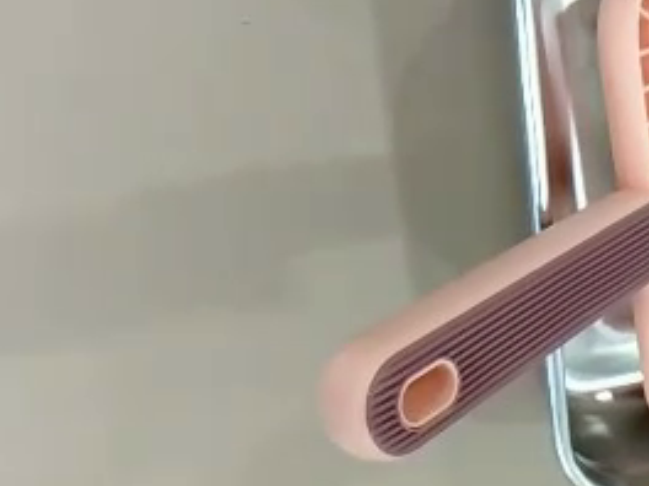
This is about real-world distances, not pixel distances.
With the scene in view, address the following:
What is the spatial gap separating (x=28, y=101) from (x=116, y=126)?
0.03 meters

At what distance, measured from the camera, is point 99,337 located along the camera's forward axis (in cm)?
27.5

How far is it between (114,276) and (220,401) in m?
0.05

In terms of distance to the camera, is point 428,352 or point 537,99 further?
point 537,99

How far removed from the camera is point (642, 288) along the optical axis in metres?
0.21

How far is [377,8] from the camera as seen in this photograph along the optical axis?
25.5cm

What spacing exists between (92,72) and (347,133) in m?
0.08

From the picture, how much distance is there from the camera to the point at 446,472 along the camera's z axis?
0.962 ft

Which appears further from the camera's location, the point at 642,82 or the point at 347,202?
the point at 347,202

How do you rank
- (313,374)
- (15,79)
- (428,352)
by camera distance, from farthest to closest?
(313,374), (15,79), (428,352)

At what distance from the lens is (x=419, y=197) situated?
269 millimetres

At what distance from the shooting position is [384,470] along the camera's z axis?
0.958ft

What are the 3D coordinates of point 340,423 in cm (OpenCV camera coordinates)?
(0.2, 3.3, 16.1)

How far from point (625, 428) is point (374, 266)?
3.68 inches

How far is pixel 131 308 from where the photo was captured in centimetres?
27.3

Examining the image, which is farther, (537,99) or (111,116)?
(111,116)

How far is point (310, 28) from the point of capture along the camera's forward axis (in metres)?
0.26

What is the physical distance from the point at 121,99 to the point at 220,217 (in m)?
0.05

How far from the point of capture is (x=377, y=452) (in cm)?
16.0

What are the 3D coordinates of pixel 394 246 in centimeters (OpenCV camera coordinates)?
(2.1, 0.1, 27.2)

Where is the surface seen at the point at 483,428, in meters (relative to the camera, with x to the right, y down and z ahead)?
(0.052, 0.062, 0.290)

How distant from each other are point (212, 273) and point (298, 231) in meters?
0.03

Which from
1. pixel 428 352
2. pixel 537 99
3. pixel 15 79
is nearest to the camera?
pixel 428 352
